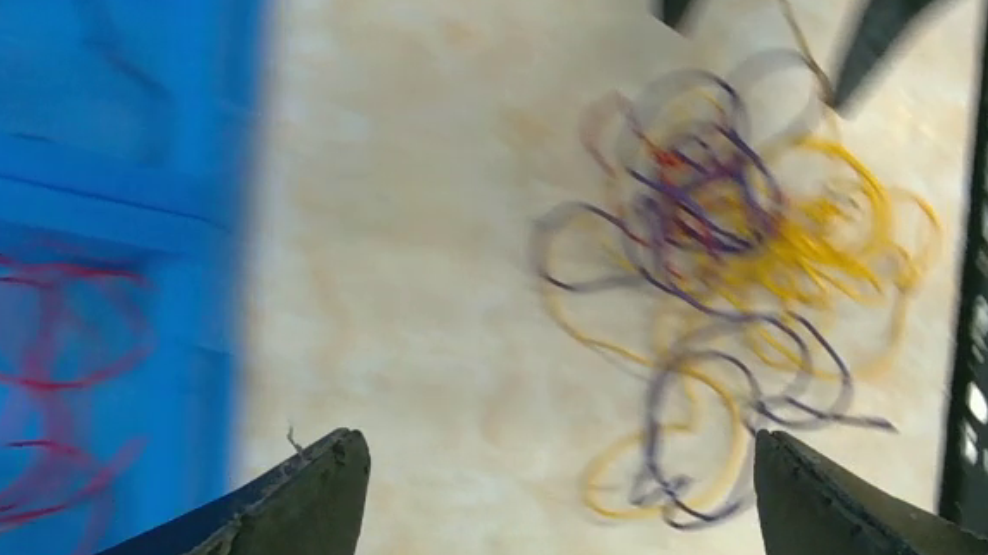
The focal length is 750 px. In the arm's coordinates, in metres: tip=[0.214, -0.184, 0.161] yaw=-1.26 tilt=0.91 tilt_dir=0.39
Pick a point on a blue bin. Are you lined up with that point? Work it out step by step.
Blue bin: pixel (6, 288)
Where the gripper would land if lowered straight down: (596, 418)
Offset right in the picture ≈ -0.236 m
Offset up in the picture ≈ 0.052 m
Picture right, in the arm's axes = (cos(yaw), sin(yaw)) = (cos(-1.26), sin(-1.26)) = (0.306, -0.952)
Picture up, in the arm's axes = (-sin(yaw), cos(yaw)) = (0.952, 0.306)
Move = offset right × picture right + offset up × picture up = -0.236 × (0.306, -0.952) + 0.052 × (0.952, 0.306) = (-0.023, 0.241) m
New position = tip + move = (0.214, -0.184) + (-0.023, 0.241) = (0.191, 0.057) m
Length of the move = √((-0.023)² + 0.241²) = 0.242 m
Lined up (within 0.02 m)? 0.242 ≥ 0.02, so no
